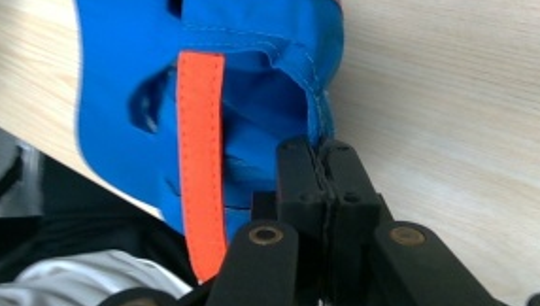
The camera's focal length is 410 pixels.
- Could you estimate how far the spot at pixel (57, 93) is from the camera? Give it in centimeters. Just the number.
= 33.0
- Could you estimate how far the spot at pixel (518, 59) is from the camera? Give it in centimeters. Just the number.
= 17.3
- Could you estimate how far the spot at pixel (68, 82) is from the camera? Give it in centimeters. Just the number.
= 32.1
